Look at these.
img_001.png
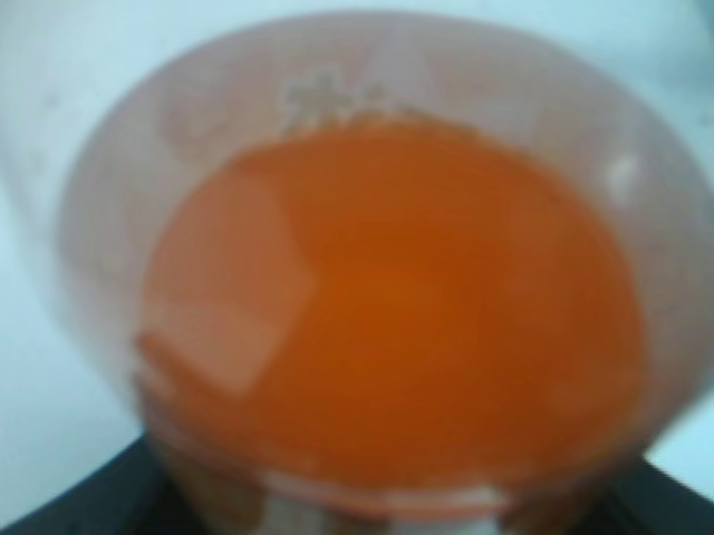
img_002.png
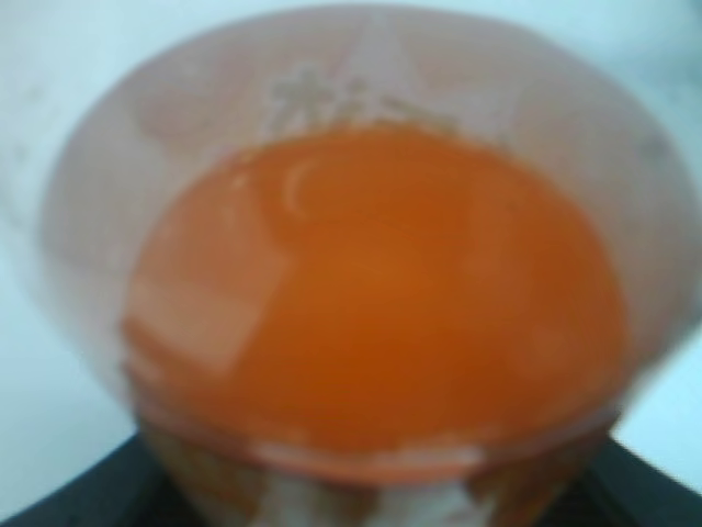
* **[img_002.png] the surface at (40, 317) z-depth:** 23.2 cm
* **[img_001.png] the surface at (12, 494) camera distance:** 18.8 cm
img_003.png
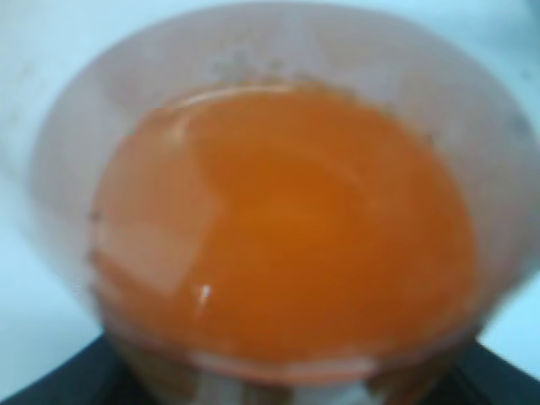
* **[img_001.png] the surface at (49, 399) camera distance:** 21.0 cm
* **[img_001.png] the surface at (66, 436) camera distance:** 20.0 cm
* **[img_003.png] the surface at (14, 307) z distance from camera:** 20.7 cm
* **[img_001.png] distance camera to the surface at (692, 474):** 19.0 cm
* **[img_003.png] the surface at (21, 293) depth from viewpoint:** 21.2 cm
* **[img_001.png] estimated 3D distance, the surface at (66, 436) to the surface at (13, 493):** 2.3 cm
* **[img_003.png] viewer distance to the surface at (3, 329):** 20.0 cm
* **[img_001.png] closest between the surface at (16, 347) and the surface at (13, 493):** the surface at (13, 493)
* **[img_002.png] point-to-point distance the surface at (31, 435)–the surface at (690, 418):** 24.0 cm
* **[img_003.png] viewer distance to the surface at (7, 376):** 18.7 cm
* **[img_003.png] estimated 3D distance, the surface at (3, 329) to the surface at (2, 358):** 1.4 cm
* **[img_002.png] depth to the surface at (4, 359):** 21.9 cm
